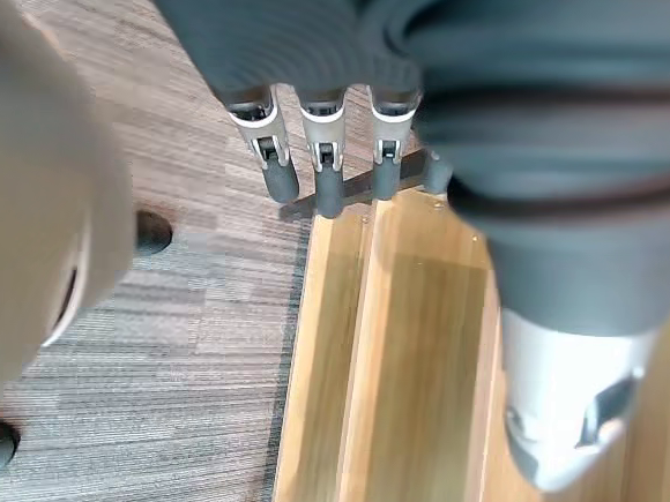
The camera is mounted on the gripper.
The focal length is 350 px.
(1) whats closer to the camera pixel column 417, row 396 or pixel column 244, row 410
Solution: pixel column 417, row 396
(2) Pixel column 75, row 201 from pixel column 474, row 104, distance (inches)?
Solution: roughly 6.6 inches
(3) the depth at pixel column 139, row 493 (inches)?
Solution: roughly 19.2 inches
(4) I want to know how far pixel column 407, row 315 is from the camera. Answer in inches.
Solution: roughly 14.8 inches
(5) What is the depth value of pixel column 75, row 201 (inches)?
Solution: roughly 6.0 inches
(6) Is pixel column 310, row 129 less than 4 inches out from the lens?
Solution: no
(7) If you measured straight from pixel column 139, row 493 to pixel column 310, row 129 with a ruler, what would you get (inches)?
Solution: roughly 23.2 inches
